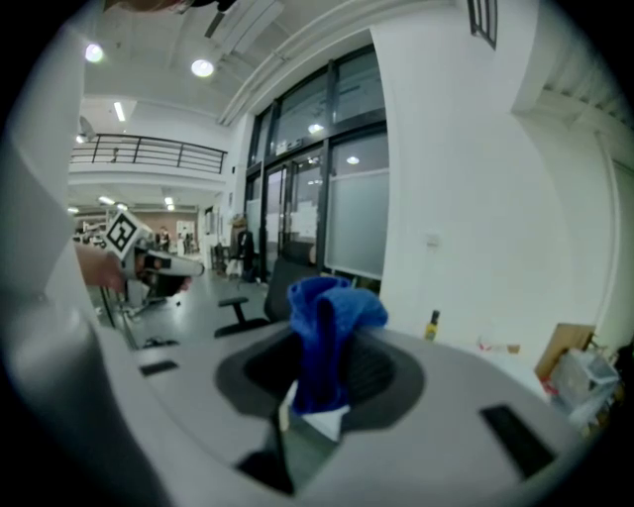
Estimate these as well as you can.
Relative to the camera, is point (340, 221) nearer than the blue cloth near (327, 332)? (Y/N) N.
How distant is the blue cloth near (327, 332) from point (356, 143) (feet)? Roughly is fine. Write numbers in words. Seven feet.
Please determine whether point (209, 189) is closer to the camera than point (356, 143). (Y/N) N.
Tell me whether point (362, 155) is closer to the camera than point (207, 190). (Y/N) Y.
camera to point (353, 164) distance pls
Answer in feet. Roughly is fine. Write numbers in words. Six feet.
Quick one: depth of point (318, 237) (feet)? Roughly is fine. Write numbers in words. Seven feet.
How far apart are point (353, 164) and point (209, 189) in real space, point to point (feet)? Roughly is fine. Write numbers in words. Fourteen feet.
